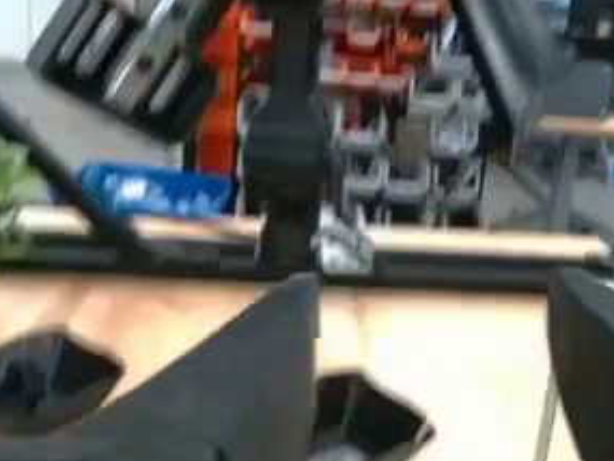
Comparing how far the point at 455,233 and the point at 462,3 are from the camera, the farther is the point at 455,233.
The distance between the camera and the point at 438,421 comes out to 48cm.
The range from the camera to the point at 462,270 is 71cm.
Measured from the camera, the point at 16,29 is 469cm away.
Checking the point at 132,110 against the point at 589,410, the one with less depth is the point at 589,410.
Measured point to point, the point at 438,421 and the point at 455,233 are 38cm apart.
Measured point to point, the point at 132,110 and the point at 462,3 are 11cm apart.
